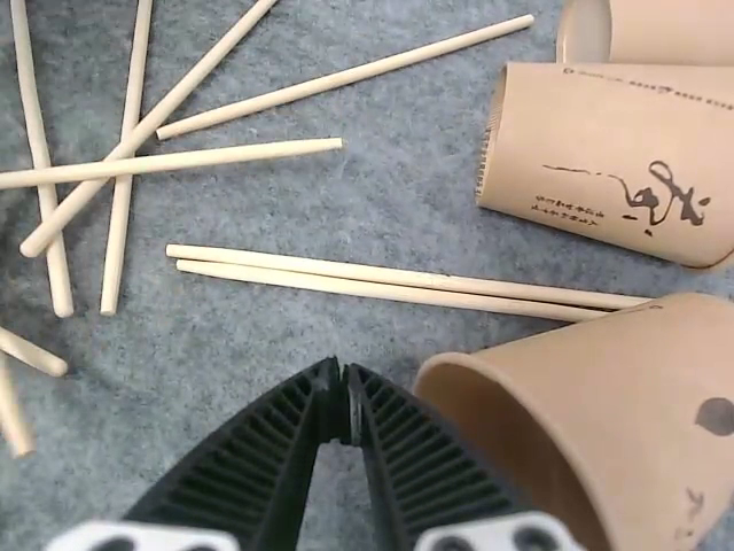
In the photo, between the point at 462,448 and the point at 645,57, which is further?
the point at 645,57

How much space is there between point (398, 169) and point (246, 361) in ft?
0.322

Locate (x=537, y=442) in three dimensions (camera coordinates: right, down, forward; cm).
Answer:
(5.2, 5.4, 16.9)

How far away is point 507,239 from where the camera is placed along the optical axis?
0.672ft

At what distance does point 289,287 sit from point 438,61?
0.135 metres

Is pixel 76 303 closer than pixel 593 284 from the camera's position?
Yes

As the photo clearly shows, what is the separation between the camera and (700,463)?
105 mm

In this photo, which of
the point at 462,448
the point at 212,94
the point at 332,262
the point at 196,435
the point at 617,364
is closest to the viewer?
the point at 462,448

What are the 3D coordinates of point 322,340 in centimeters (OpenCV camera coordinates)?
(-1.9, 2.2, 17.9)

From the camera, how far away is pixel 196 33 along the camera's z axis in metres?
0.234

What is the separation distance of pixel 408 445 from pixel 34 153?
0.592 feet

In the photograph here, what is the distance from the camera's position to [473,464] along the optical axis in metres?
0.090

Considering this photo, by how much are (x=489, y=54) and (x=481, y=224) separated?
0.324 feet

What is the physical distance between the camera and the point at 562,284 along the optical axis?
0.199 meters

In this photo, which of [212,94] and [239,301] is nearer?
[239,301]

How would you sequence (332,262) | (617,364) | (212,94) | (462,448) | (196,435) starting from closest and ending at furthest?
1. (462,448)
2. (617,364)
3. (196,435)
4. (332,262)
5. (212,94)

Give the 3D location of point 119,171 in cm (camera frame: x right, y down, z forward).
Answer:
(-9.2, -3.7, 18.5)

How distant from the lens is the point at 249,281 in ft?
0.604

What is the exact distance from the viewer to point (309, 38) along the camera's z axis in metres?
0.241

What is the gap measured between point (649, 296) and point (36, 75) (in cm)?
26.2

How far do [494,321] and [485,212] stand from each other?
4.7 cm

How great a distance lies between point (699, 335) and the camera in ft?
0.430

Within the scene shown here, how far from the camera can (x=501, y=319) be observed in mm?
190
